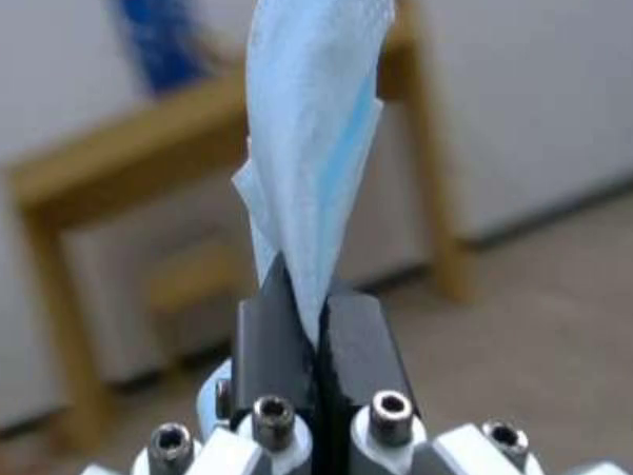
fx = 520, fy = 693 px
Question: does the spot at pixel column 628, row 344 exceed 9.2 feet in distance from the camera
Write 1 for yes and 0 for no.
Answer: 0

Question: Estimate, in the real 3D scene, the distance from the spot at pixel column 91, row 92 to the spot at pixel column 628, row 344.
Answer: Straight line: 6.0 feet.

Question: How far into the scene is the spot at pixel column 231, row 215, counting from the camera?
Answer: The depth is 6.9 feet.

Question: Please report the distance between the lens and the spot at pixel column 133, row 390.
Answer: The spot at pixel column 133, row 390 sits about 6.3 feet away.

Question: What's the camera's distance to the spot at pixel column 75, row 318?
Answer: About 6.3 feet from the camera.

